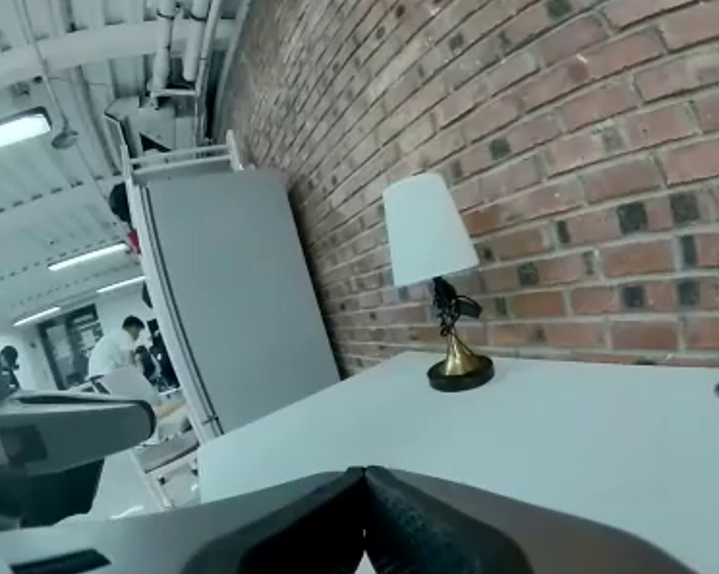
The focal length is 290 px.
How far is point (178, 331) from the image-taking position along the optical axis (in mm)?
860

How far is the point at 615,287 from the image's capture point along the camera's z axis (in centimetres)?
36.9

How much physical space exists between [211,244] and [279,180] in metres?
0.36

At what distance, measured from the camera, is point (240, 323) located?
966mm

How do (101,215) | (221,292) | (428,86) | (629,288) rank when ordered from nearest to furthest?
1. (629,288)
2. (428,86)
3. (221,292)
4. (101,215)

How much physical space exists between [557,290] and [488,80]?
400mm

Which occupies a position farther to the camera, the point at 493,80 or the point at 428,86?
the point at 428,86

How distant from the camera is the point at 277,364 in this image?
1014mm

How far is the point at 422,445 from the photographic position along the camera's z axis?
0.37m

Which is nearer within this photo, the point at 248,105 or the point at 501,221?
the point at 501,221

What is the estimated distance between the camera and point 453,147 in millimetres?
561

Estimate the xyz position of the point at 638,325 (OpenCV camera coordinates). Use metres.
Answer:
(0.430, 0.047, 0.343)

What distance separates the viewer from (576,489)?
203 millimetres

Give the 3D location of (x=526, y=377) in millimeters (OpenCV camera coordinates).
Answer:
(294, 154, 453)

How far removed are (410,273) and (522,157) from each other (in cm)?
28.5

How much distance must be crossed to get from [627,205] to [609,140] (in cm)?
10.0

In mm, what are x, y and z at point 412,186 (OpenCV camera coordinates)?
(87, -168, 475)

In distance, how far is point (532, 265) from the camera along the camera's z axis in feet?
1.59

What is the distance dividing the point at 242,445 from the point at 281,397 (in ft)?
1.68

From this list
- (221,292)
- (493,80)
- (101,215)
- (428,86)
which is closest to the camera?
(493,80)

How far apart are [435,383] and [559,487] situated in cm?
30.8

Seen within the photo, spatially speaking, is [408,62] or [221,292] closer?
[408,62]

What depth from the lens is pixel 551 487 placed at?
8.64 inches
